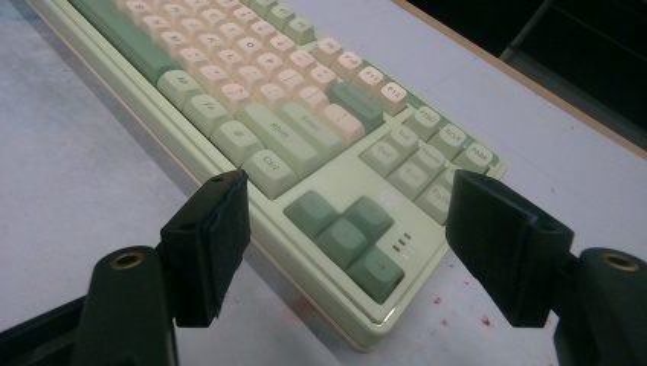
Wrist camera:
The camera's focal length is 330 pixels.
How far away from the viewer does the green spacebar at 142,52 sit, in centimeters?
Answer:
18
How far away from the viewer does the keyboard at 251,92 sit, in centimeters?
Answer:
19
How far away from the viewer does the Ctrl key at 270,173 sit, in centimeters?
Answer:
15
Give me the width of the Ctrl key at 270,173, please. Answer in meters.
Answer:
0.02
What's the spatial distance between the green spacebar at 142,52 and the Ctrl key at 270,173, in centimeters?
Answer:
10
